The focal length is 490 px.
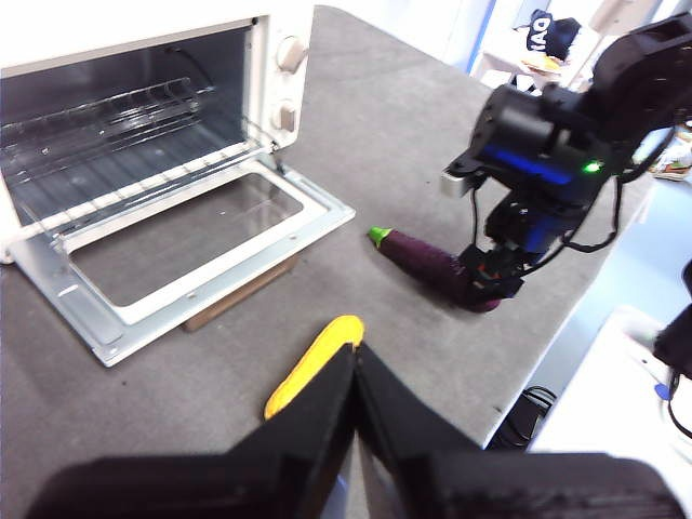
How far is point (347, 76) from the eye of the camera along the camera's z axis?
879mm

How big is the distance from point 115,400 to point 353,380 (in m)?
0.363

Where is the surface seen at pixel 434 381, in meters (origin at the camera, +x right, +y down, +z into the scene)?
(0.076, 0.115, 0.466)

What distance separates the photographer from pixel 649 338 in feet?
1.806

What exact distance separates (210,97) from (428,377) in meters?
0.428

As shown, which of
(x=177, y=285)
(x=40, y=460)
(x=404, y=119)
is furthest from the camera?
(x=404, y=119)

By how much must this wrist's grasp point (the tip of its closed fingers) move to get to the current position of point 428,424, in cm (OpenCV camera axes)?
(1.2, -0.1, -3.7)

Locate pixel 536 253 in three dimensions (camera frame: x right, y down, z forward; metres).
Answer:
(0.161, -0.006, 0.433)

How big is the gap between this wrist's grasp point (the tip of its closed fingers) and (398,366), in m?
0.358

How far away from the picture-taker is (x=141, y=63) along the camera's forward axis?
63.4cm

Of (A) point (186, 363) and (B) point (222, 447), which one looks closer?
(B) point (222, 447)

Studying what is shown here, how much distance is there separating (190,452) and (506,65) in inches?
77.17

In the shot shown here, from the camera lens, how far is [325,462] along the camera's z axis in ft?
0.271

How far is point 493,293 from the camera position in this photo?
1.640 feet

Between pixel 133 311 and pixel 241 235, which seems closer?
pixel 133 311

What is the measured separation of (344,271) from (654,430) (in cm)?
34.0

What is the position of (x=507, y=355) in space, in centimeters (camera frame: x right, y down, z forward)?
(15.7, 9.7, 50.4)

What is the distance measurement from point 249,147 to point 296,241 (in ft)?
0.559

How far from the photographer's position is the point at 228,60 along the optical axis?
0.553 m

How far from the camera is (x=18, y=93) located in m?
0.543

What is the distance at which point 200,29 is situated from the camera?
44.2 cm

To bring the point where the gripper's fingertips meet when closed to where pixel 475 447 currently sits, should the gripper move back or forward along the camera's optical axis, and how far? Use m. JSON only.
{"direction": "back", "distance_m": 0.046}

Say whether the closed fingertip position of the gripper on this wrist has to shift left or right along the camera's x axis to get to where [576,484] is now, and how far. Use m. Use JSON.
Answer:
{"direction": "right", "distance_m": 0.023}

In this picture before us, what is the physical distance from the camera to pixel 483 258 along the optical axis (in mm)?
480

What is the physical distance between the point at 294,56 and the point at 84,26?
214 mm

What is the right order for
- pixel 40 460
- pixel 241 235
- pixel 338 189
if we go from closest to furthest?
1. pixel 40 460
2. pixel 241 235
3. pixel 338 189

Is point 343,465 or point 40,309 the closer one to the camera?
point 343,465
